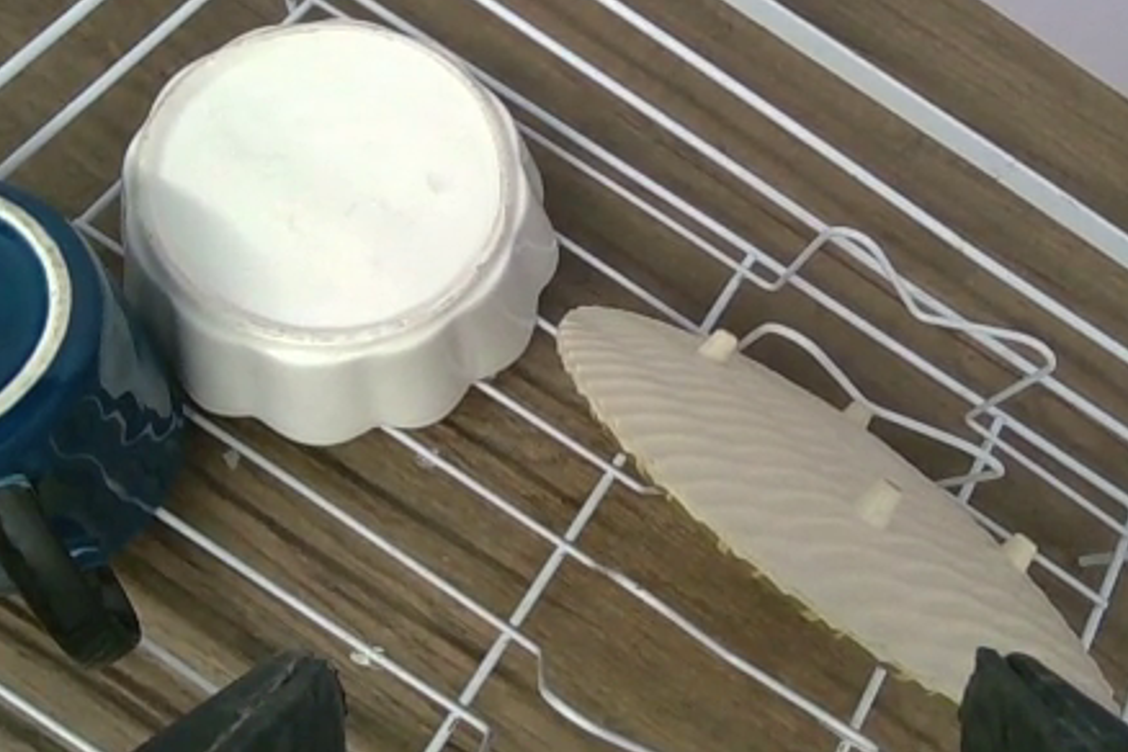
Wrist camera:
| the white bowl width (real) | 123 millimeters |
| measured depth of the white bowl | 294 millimeters |
